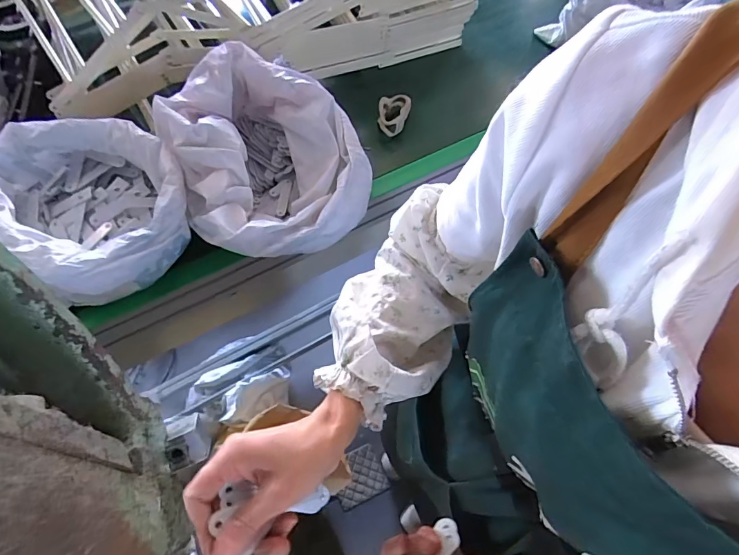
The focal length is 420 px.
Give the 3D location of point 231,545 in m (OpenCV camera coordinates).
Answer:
(-0.097, 0.188, 0.292)

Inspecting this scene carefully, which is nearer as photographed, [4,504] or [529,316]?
[4,504]

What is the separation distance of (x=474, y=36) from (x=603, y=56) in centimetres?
104.1

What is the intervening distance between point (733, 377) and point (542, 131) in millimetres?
140

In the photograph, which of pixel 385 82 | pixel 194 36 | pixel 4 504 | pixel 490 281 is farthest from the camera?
pixel 385 82

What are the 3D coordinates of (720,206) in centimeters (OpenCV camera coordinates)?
(12.9, -2.6, 15.3)

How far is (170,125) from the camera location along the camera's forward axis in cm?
66.2

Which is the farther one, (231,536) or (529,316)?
(231,536)

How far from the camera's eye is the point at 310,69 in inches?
37.44

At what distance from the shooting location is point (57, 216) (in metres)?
0.648

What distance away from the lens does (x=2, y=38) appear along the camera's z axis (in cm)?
86.3

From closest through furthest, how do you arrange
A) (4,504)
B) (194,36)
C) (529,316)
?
(4,504)
(529,316)
(194,36)

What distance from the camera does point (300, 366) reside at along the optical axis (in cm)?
140.5

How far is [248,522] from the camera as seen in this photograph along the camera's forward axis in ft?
0.952

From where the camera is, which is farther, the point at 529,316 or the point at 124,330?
the point at 124,330

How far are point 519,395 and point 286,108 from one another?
0.660 metres

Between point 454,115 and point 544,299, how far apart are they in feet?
3.607

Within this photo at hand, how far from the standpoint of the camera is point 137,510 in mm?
160

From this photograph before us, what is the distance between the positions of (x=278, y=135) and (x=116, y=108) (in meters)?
0.346

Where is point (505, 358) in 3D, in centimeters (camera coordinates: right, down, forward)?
(8.8, 5.2, 26.8)

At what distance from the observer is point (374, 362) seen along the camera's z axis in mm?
338

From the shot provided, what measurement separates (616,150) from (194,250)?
0.659 meters

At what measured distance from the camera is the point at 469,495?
0.435 metres
